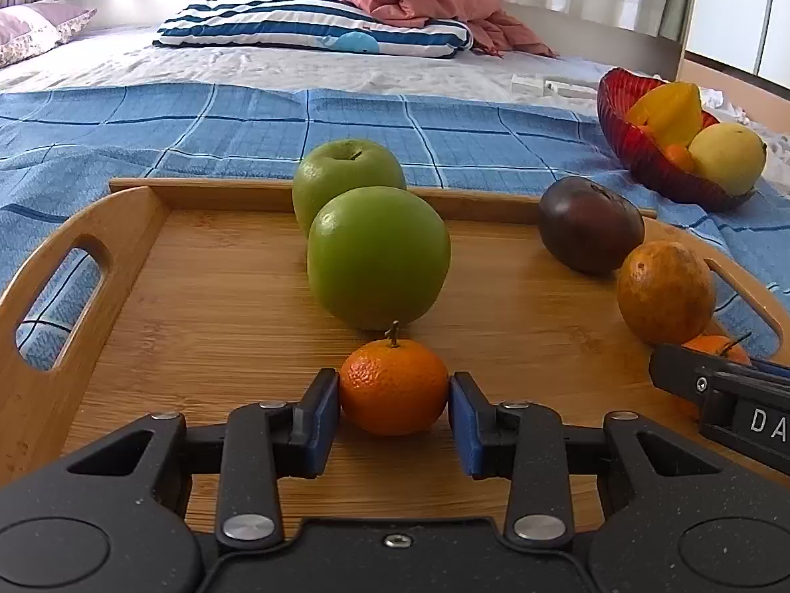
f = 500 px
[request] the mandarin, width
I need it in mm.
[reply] 34 mm
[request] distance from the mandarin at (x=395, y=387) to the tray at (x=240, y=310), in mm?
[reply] 97 mm
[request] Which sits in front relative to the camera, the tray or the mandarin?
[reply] the mandarin
